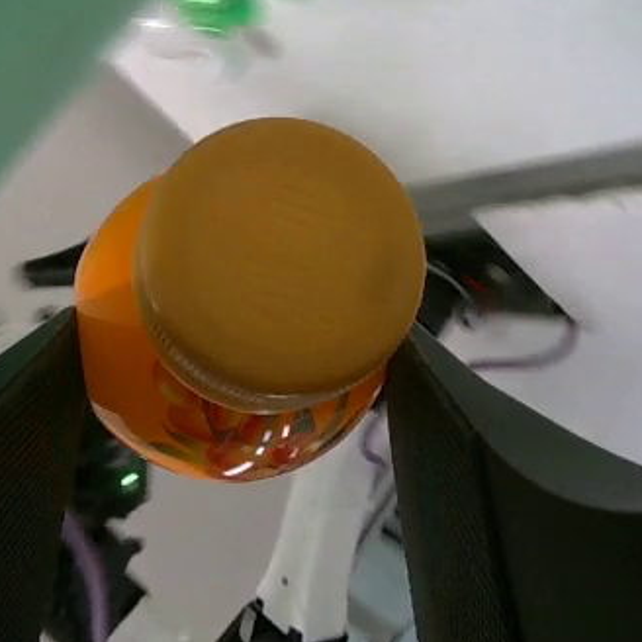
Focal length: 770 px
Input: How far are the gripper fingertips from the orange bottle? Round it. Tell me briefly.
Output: I estimate 5 cm.
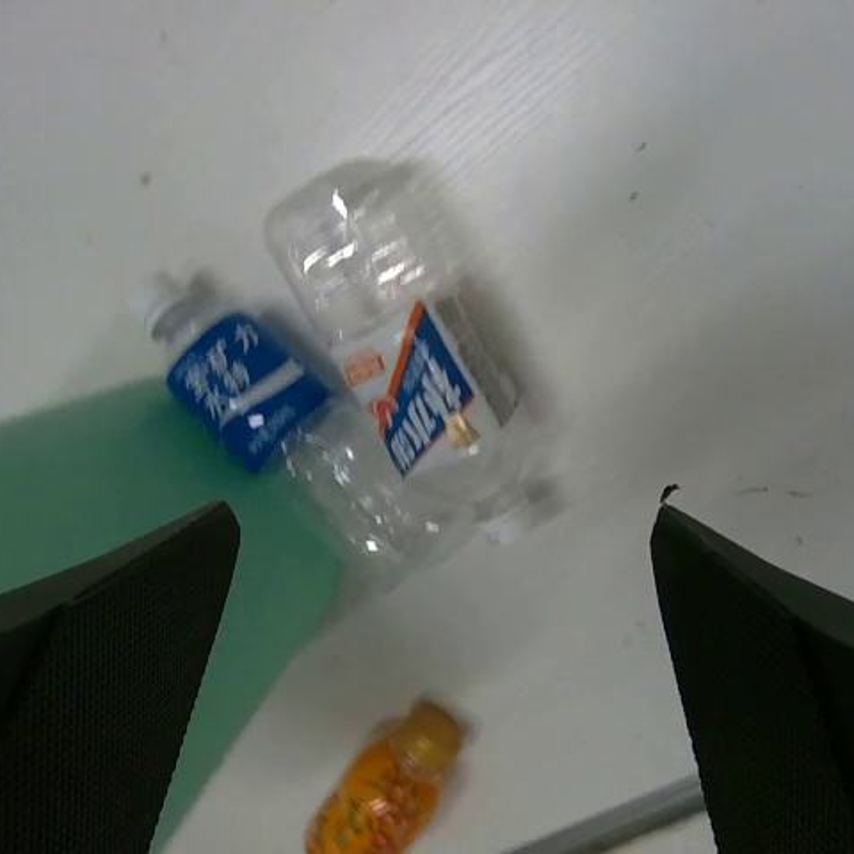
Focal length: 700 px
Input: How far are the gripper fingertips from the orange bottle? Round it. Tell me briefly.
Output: I estimate 35 cm.
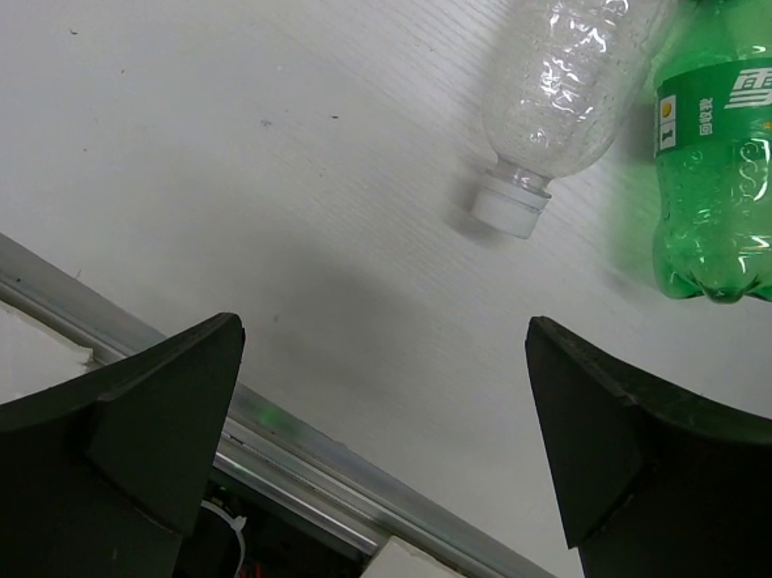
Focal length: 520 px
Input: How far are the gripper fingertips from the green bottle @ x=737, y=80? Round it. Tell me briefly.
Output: I estimate 18 cm.
